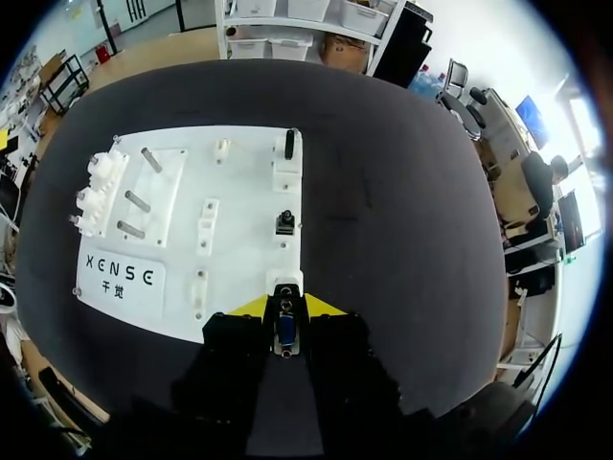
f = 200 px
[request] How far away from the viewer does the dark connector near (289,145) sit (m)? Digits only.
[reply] 0.183
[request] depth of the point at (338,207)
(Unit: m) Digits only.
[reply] 0.227
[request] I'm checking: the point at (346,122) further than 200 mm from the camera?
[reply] Yep
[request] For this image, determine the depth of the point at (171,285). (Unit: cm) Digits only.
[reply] 16.9
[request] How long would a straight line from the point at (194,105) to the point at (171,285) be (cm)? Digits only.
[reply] 25.9
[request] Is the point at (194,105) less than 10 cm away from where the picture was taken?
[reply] Nope
